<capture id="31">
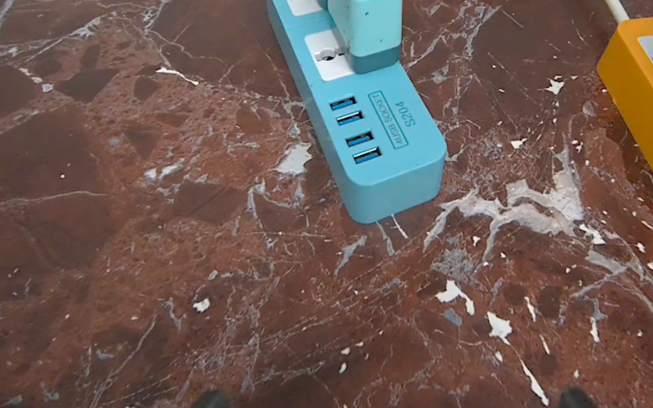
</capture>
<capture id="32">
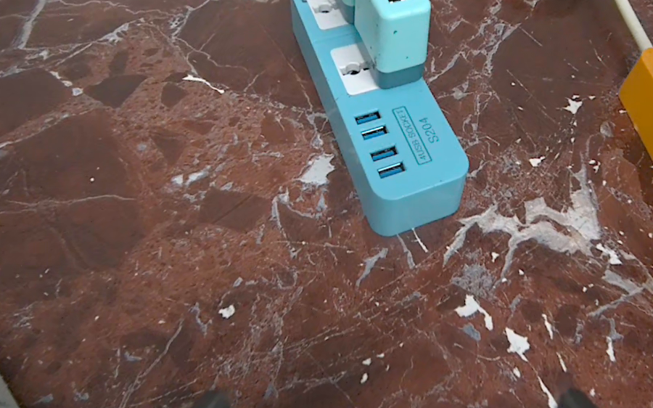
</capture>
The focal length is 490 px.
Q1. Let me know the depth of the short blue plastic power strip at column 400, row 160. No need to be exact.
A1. 226 mm

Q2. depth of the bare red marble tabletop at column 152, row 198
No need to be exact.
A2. 261 mm

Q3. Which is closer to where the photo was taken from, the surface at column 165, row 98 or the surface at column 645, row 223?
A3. the surface at column 645, row 223

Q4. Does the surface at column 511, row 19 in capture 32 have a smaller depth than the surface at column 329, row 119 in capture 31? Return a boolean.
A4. false

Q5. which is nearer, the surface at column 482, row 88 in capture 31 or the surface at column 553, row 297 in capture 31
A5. the surface at column 553, row 297 in capture 31

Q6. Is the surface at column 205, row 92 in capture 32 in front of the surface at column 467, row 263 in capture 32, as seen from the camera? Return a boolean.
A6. false

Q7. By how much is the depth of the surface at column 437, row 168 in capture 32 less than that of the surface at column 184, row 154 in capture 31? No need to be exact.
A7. 43 mm

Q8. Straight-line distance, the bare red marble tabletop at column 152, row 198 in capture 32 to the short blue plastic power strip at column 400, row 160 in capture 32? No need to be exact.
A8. 126 mm

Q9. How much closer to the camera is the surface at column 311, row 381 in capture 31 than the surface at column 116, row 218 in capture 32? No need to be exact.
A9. 49 mm

